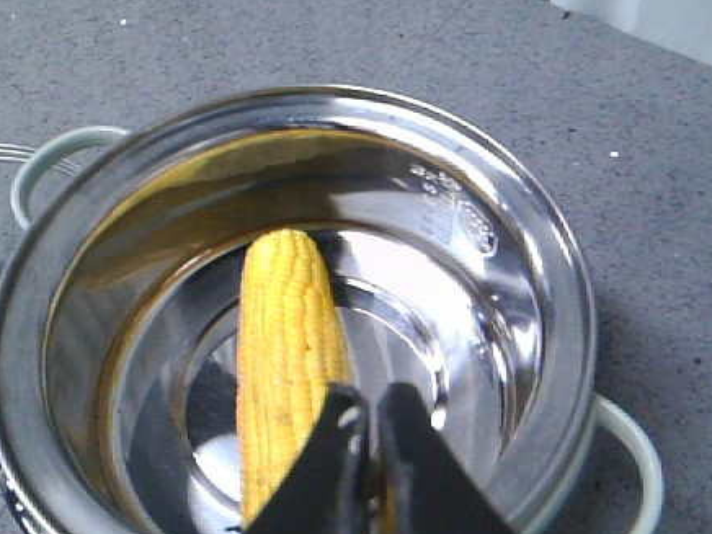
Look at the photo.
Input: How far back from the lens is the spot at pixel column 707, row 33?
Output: The distance from the camera to the spot at pixel column 707, row 33 is 55.6 centimeters.
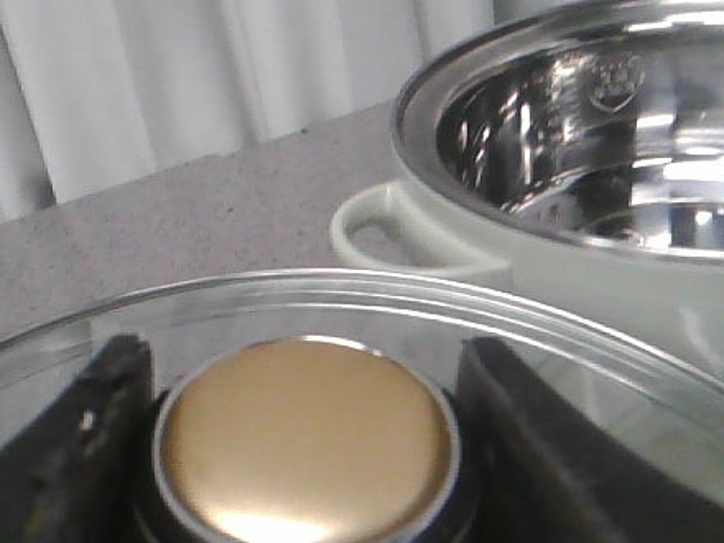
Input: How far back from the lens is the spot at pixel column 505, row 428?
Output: The distance from the camera to the spot at pixel column 505, row 428 is 9.5 centimeters.
